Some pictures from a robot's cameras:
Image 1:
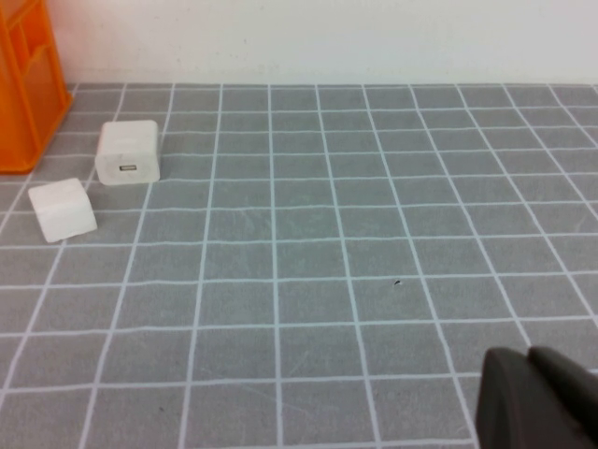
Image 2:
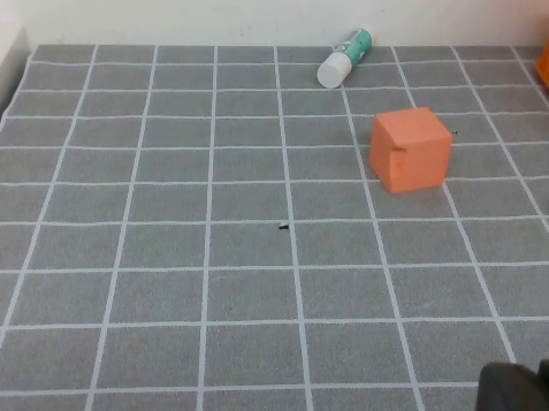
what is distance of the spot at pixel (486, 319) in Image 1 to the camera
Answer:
The depth is 39.2 cm.
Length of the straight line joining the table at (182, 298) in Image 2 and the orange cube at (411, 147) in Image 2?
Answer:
About 16.3 cm apart.
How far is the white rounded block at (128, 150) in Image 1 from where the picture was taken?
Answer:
The camera is 47.6 cm from the white rounded block at (128, 150) in Image 1.
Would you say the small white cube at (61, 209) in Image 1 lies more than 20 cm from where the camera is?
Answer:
yep
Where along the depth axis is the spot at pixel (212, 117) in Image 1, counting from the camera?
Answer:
Estimated at 58.9 cm.
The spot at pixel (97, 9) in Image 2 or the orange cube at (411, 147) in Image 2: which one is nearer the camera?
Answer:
The orange cube at (411, 147) in Image 2 is closest.
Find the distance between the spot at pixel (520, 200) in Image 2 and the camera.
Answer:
43.1 cm.
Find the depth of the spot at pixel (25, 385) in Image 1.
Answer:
Roughly 33.4 cm from the viewpoint.
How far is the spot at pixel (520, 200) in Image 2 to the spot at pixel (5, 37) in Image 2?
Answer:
roughly 40.9 cm
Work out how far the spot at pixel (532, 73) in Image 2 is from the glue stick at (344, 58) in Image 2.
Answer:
Around 15.1 cm.
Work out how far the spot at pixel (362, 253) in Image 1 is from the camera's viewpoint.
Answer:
Maybe 43.5 cm.
